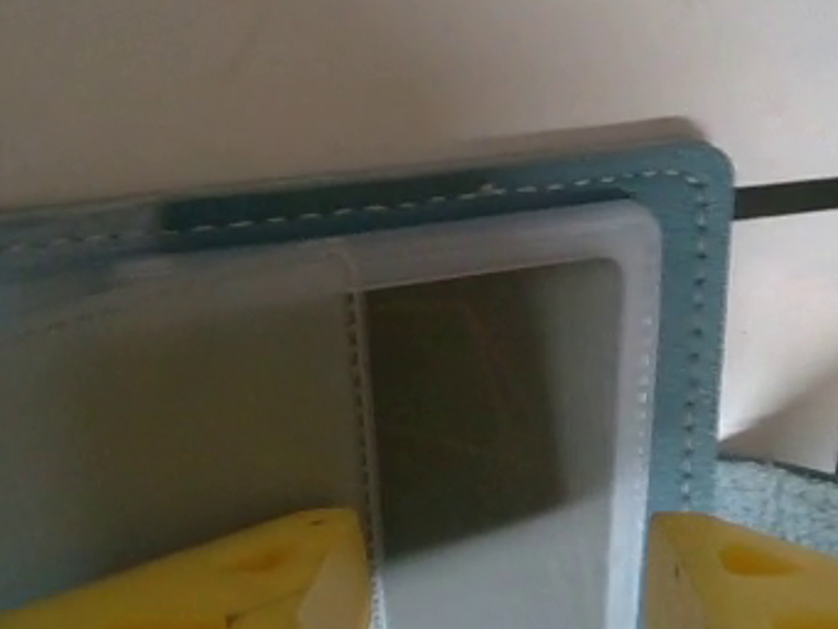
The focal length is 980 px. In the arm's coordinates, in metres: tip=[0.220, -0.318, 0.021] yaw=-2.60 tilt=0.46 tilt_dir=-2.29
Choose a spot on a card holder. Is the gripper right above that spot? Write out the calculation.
Card holder: at (443, 197)
Spot straight below the gripper: (466, 508)
Error right in the picture ≈ -0.001 m
Error up in the picture ≈ 0.033 m
Picture right, in the arm's axes = (cos(yaw), sin(yaw)) = (cos(-2.60), sin(-2.60)) = (-0.857, -0.516)
Picture up, in the arm's axes = (-sin(yaw), cos(yaw)) = (0.516, -0.857)
Move = error right · picture right + error up · picture up = -0.001 · (-0.857, -0.516) + 0.033 · (0.516, -0.857) = (0.018, -0.028) m
New position = tip + move = (0.220, -0.318) + (0.018, -0.028) = (0.238, -0.346) m
Length of the move = √(0.018² + (-0.028)²) = 0.033 m
Lined up (within 0.02 m)? 0.033 ≥ 0.02, so no
